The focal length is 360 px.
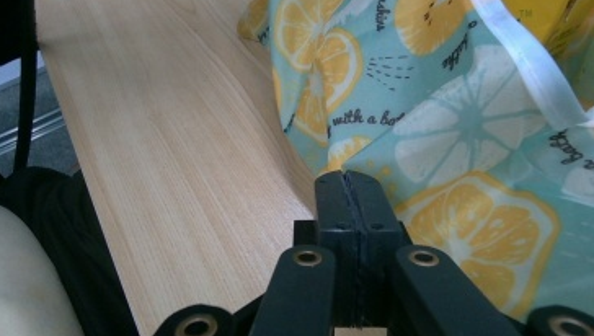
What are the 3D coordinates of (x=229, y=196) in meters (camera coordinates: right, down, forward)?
(-0.038, 0.016, 0.204)

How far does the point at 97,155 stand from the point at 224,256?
0.118 m

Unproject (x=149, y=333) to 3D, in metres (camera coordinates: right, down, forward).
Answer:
(-0.068, 0.076, 0.163)

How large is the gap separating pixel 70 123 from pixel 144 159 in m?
0.074

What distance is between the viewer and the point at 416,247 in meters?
0.072

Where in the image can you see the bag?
(472, 111)

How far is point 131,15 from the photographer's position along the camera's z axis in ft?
1.071

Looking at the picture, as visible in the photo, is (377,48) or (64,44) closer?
(377,48)

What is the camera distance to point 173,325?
5.6 centimetres

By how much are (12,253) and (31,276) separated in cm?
2.2

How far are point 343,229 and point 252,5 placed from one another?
263 mm

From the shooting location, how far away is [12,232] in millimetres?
238

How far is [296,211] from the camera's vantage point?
0.638ft

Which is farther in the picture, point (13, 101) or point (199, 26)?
point (13, 101)

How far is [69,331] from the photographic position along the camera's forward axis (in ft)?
0.646

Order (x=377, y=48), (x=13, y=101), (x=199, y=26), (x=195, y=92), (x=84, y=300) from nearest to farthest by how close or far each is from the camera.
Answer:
(x=377, y=48), (x=84, y=300), (x=195, y=92), (x=199, y=26), (x=13, y=101)

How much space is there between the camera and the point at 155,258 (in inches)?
7.31

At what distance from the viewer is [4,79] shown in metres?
1.212
